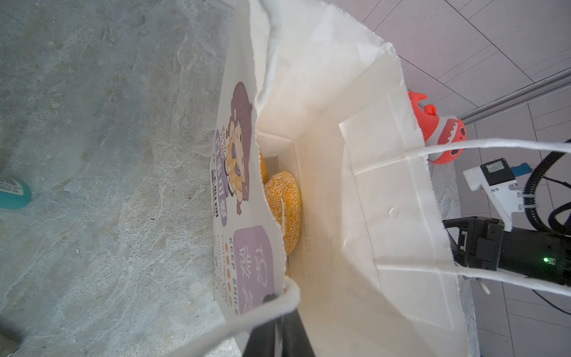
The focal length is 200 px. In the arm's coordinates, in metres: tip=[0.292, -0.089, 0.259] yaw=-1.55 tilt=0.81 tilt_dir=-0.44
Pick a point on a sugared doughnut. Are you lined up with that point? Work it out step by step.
Sugared doughnut: at (280, 189)
Going straight down, the gripper lands at: (252, 285)
Offset right in the image ≈ 0.081 m
Offset up in the image ≈ 0.091 m
Image right, in the arm's axes = (cos(yaw), sin(yaw)) = (cos(-1.55), sin(-1.55)) = (0.021, -1.000)
Image up, in the arm's axes = (-sin(yaw), cos(yaw)) = (1.000, 0.021)
Move = offset right × image right + offset up × image up = 0.081 × (0.021, -1.000) + 0.091 × (1.000, 0.021) = (0.093, -0.079) m
New position = tip + move = (0.292, -0.089) + (0.093, -0.079) = (0.385, -0.168) m
Distance to move = √(0.093² + (-0.079)²) = 0.122 m
Lined up (within 0.02 m)? 0.122 ≥ 0.02, so no
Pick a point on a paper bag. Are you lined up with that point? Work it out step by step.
Paper bag: at (334, 120)
Going straight down, the gripper lands at: (252, 285)
Offset right in the image ≈ 0.100 m
Offset up in the image ≈ 0.146 m
Image right, in the arm's axes = (cos(yaw), sin(yaw)) = (cos(-1.55), sin(-1.55)) = (0.021, -1.000)
Image up, in the arm's axes = (-sin(yaw), cos(yaw)) = (1.000, 0.021)
Move = offset right × image right + offset up × image up = 0.100 × (0.021, -1.000) + 0.146 × (1.000, 0.021) = (0.148, -0.097) m
New position = tip + move = (0.292, -0.089) + (0.148, -0.097) = (0.440, -0.186) m
Distance to move = √(0.148² + (-0.097)²) = 0.177 m
Lined up (within 0.02 m)? 0.177 ≥ 0.02, so no
